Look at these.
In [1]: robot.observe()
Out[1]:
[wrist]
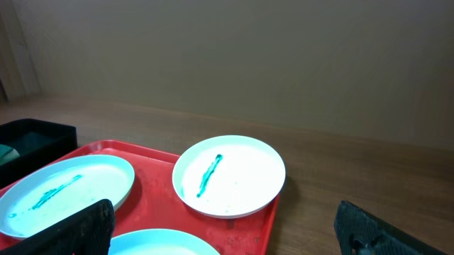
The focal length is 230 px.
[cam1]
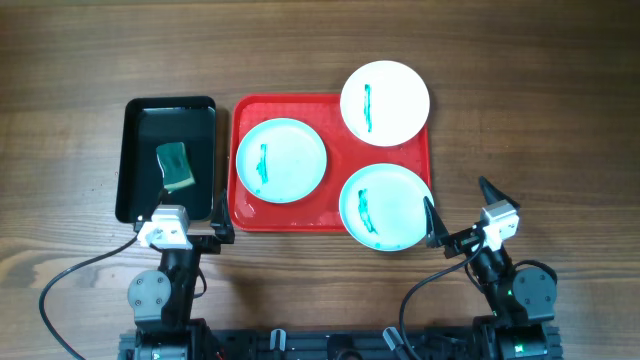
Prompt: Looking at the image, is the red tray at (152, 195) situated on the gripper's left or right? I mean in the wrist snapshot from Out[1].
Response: left

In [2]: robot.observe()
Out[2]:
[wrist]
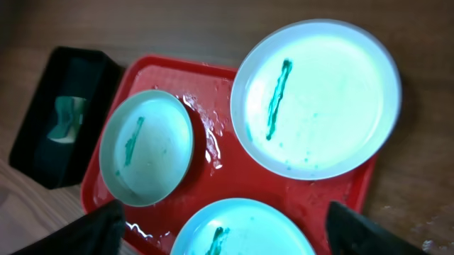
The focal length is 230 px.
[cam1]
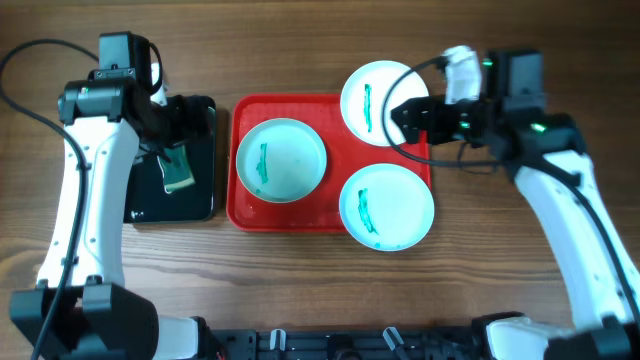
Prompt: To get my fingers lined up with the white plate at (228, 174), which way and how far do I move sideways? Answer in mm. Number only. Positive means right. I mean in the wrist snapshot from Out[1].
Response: +5

